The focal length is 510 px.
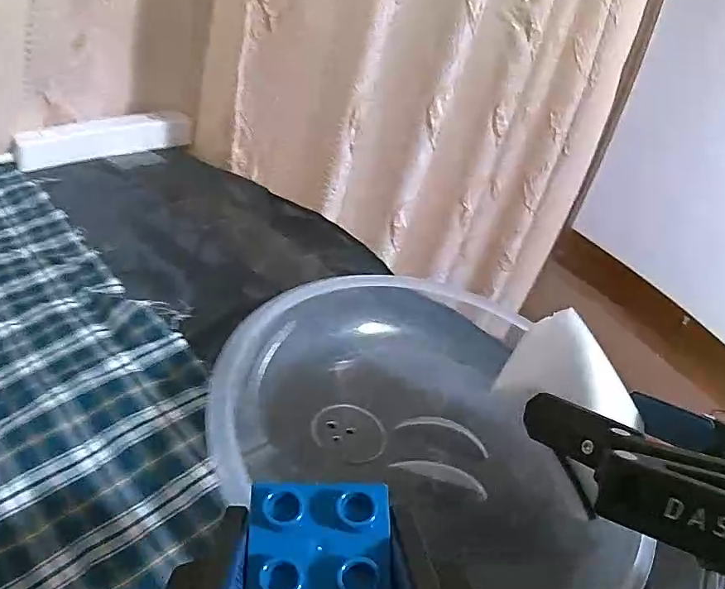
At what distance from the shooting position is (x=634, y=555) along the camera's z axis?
18.3cm

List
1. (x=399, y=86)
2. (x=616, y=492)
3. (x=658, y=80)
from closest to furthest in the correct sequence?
(x=616, y=492) < (x=399, y=86) < (x=658, y=80)

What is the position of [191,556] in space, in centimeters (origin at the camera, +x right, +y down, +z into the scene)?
(-6.4, 9.8, 16.6)

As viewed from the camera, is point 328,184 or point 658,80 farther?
point 658,80

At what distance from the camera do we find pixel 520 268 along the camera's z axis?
54.60 inches

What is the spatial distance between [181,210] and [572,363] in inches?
12.09

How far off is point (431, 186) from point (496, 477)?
0.686 m

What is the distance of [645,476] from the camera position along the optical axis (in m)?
0.118

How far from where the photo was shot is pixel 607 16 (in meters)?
0.977

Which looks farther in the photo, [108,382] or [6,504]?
[108,382]

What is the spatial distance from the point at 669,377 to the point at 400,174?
69.95 inches

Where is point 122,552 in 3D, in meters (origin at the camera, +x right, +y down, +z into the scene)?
(-0.091, 0.095, 0.159)

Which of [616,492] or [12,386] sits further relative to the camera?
[12,386]

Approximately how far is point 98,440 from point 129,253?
0.160 metres

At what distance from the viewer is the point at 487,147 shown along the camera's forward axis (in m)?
0.896

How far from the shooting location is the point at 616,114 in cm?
207.6

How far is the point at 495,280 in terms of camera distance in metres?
1.366

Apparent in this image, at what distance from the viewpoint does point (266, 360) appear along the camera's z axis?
0.775 ft

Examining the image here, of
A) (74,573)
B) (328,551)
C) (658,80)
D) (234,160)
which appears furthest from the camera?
(658,80)

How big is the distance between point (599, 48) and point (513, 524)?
1.204 m

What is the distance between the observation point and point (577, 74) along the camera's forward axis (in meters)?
1.046

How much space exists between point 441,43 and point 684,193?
76.43 inches

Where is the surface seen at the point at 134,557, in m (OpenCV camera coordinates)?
(-0.086, 0.097, 0.158)
